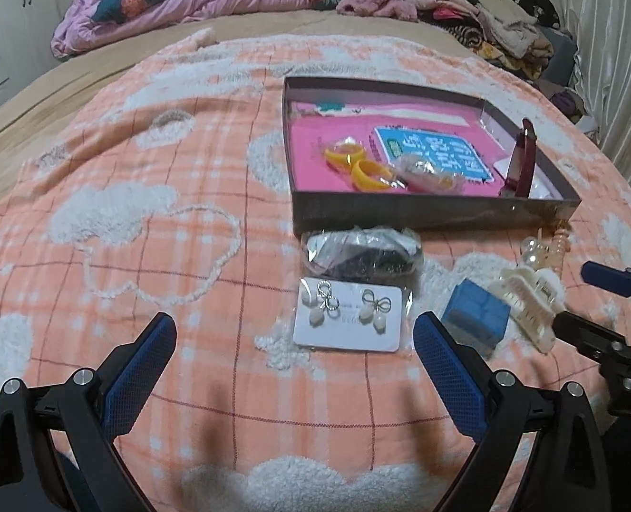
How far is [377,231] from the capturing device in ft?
0.608

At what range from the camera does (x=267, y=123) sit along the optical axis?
297mm

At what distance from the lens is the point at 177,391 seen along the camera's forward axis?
14.3 centimetres

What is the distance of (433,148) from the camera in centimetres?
28.6

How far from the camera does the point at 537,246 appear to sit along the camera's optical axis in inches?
7.87

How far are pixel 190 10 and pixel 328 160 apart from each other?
1.392 meters

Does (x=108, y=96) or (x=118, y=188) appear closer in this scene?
(x=118, y=188)

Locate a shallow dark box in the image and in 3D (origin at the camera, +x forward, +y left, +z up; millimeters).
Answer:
[436, 214], at (201, -89, 29)

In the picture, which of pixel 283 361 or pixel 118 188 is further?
pixel 118 188

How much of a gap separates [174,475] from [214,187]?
219 mm

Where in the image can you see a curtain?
[617, 53]

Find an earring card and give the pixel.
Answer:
[351,319]

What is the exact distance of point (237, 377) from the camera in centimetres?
15.2

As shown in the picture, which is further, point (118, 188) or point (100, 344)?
point (118, 188)

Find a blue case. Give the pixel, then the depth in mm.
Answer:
[477, 312], 160 mm

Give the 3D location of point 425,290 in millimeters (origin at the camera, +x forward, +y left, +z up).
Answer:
(193, -77, -25)

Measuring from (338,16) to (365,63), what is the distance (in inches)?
32.64

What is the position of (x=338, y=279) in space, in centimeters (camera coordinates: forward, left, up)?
(18.2, -1.4, -1.5)

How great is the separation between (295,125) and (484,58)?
166.2 centimetres

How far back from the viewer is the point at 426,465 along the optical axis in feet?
0.425

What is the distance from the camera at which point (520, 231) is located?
233mm
